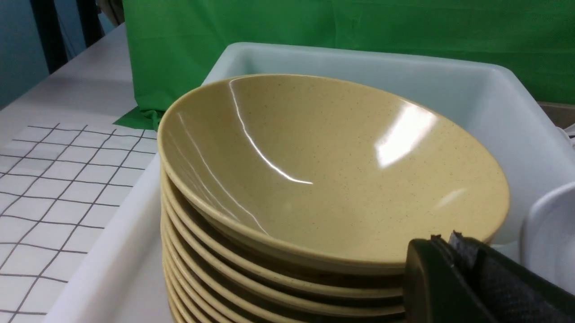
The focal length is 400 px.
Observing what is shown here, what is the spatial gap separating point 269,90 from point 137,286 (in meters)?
0.179

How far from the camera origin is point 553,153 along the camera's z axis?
0.401m

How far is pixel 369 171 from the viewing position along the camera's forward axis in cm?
32.5

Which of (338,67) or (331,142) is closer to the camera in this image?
(331,142)

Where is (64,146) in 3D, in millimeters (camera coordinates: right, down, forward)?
(-331, -30, 599)

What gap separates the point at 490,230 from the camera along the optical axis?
19.7 centimetres

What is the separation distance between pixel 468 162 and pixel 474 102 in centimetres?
33.2

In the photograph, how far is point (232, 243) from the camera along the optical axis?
7.58 inches

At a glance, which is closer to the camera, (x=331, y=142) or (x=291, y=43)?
(x=331, y=142)

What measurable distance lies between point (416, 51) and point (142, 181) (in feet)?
1.386

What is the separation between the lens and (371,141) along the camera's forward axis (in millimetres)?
330

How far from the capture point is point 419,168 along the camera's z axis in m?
0.299

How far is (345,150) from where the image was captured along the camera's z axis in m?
0.335

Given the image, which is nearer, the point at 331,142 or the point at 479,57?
the point at 331,142

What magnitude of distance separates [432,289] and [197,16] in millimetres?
566

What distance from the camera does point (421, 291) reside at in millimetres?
99

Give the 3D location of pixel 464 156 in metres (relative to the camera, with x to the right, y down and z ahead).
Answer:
(0.118, -0.007, 0.274)

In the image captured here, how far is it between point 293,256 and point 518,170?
1.222 ft

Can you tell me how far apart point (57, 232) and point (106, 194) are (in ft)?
0.238

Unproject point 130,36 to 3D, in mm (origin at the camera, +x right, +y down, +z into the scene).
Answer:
(-232, -191, 597)

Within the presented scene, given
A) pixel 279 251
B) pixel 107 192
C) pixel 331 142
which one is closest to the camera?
pixel 279 251

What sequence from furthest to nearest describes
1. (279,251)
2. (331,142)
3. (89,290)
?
(331,142)
(89,290)
(279,251)

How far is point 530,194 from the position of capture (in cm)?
41.7
